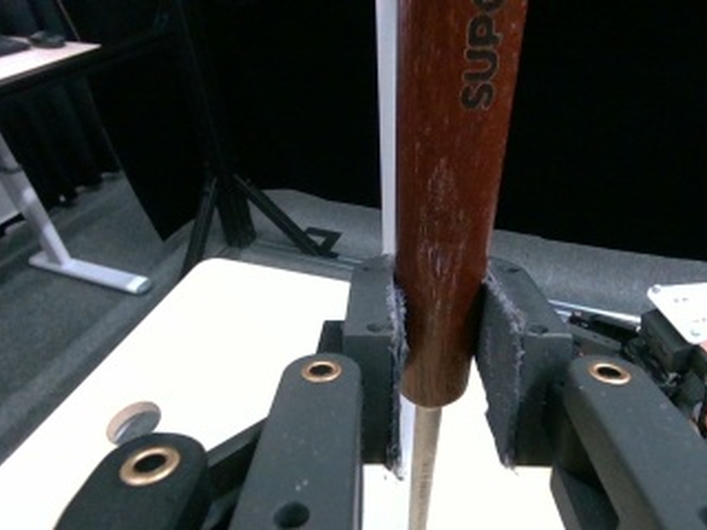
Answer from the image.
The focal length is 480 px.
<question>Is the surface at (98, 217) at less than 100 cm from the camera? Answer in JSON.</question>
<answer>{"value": false}</answer>
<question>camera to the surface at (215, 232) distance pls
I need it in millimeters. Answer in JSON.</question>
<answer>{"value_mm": 1959}</answer>
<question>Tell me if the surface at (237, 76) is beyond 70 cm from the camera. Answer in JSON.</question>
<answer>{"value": true}</answer>
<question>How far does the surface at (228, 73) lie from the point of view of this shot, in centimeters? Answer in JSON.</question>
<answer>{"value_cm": 154.4}</answer>
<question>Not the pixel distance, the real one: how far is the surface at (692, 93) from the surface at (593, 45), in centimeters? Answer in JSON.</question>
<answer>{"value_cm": 25.7}</answer>
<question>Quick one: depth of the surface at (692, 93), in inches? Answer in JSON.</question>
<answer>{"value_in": 41.2}</answer>
